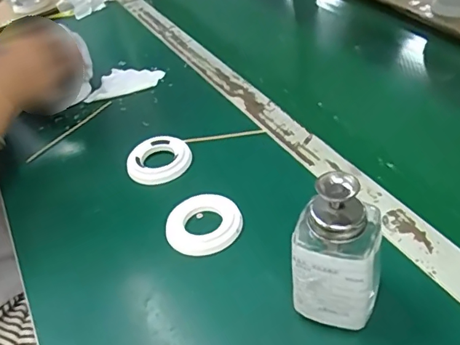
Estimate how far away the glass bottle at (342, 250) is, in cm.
35.2
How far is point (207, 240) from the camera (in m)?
0.459
